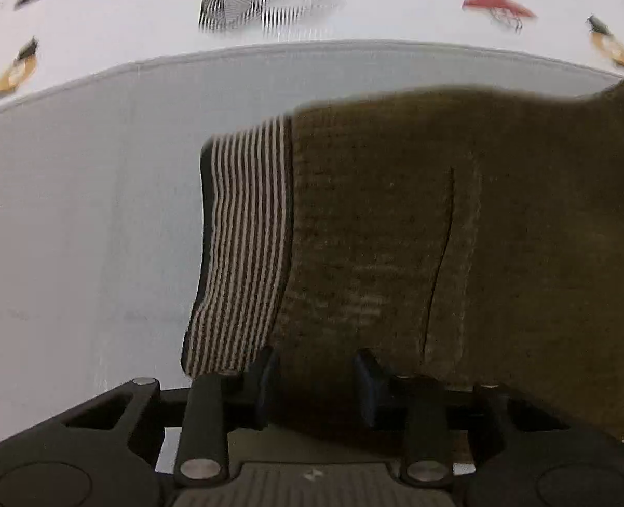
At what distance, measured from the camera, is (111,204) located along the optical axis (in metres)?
0.235

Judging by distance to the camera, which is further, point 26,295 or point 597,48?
point 597,48

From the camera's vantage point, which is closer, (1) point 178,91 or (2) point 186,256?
(2) point 186,256

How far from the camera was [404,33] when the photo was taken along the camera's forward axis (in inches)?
10.61

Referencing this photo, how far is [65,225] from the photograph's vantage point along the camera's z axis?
0.232m

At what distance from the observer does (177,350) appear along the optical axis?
207 millimetres

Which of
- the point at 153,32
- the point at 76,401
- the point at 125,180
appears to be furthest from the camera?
the point at 153,32

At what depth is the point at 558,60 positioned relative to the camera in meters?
0.263

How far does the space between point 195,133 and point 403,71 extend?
15.5 cm

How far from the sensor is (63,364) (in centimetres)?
20.6

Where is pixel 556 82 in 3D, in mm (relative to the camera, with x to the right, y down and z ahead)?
(205, -146, 255)

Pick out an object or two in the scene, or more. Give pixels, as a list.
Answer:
- striped waistband (244, 249)
- olive-brown pants (508, 249)

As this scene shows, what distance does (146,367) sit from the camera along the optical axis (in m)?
0.205

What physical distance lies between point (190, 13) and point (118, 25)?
77mm

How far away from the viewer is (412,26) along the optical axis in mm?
272

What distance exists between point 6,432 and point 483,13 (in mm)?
522

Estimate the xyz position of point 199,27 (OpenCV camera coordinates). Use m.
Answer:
(-0.096, -0.193, 0.280)

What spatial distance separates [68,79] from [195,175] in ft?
0.606
